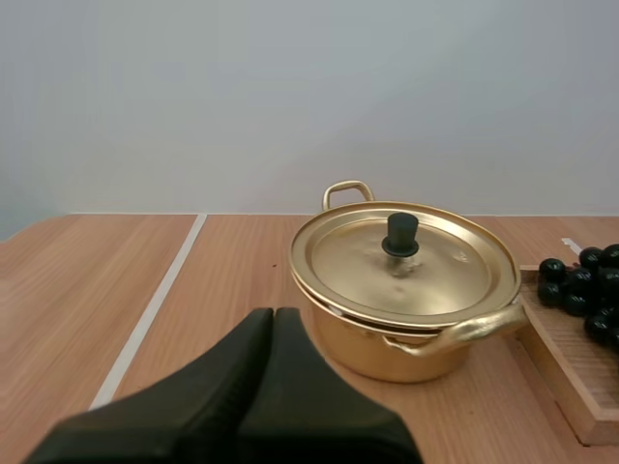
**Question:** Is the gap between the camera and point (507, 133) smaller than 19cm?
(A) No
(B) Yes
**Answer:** A

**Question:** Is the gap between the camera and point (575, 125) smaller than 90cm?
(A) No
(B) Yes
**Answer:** B

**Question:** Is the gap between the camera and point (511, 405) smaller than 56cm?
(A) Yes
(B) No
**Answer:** A

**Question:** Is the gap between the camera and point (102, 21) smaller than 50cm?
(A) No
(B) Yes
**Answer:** B

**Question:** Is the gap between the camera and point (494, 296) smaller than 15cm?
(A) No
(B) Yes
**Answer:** A

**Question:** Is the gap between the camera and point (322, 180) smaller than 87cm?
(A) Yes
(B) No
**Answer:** A

